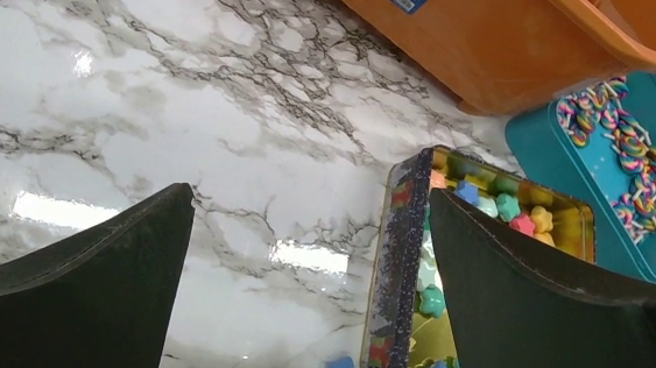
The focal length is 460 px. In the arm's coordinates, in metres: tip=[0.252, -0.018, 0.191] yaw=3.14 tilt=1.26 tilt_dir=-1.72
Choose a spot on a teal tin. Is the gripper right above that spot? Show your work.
Teal tin: pixel (586, 174)
Going straight down, the gripper lands at: (211, 255)
Gap right in the picture ~ 0.300 m
Gap up in the picture ~ 0.073 m
Picture right, in the arm's axes = (cos(yaw), sin(yaw)) = (cos(3.14), sin(3.14)) = (-1.000, 0.002)
Picture up, in the arm's axes = (-sin(yaw), cos(yaw)) = (-0.002, -1.000)
Move = gap right * picture right + gap up * picture up = 0.300 * (-1.000, 0.002) + 0.073 * (-0.002, -1.000) = (-0.300, -0.072) m
Goal = tip + move = (0.252, -0.018) + (-0.300, -0.072) = (-0.048, -0.090) m
Distance to move = sqrt((-0.300)**2 + (-0.072)**2) = 0.309 m
Lined up (within 0.02 m)? 0.309 >= 0.02, so no
